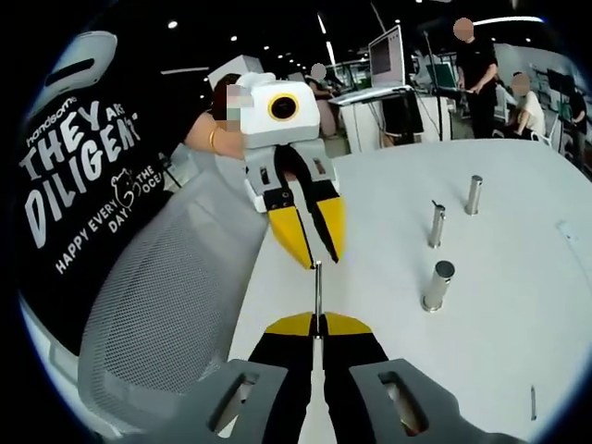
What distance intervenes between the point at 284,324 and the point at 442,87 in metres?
2.04

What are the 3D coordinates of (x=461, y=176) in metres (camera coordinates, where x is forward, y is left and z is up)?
(0.320, -0.331, 0.109)

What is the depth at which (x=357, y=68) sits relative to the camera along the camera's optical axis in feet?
11.73

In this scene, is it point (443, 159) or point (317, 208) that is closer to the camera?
point (317, 208)

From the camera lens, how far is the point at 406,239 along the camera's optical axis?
0.833ft

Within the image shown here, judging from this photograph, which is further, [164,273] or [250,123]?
[164,273]

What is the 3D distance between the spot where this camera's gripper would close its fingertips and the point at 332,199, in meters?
0.09

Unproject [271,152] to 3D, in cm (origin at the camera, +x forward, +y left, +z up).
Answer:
(17.9, 3.6, 7.3)

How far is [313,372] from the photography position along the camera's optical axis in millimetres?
156

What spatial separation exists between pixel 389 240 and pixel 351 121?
1.73 meters

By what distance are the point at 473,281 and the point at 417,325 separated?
0.09 meters

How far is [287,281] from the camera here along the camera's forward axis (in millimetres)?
262

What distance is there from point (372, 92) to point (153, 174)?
648 mm

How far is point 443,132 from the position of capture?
1.54 metres

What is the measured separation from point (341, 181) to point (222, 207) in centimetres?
26.4

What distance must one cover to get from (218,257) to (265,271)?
86mm

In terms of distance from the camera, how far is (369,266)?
24.1cm

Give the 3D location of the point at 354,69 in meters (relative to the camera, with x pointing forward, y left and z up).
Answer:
(3.599, -1.143, 3.877)

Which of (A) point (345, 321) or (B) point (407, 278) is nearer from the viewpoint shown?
(A) point (345, 321)

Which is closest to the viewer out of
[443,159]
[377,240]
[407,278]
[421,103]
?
[407,278]

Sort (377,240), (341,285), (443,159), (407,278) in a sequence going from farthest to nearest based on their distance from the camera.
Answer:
1. (443,159)
2. (377,240)
3. (341,285)
4. (407,278)

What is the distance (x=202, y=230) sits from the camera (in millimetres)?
290

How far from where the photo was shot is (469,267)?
180mm

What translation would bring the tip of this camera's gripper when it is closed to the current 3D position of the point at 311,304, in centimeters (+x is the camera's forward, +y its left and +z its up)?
(9.8, 0.1, -3.3)

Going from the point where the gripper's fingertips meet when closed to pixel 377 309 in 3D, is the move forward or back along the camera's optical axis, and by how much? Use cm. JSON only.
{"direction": "forward", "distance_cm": 6.6}

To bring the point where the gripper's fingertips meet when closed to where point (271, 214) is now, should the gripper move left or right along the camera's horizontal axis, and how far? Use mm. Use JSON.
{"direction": "left", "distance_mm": 31}

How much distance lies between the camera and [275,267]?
0.29 meters
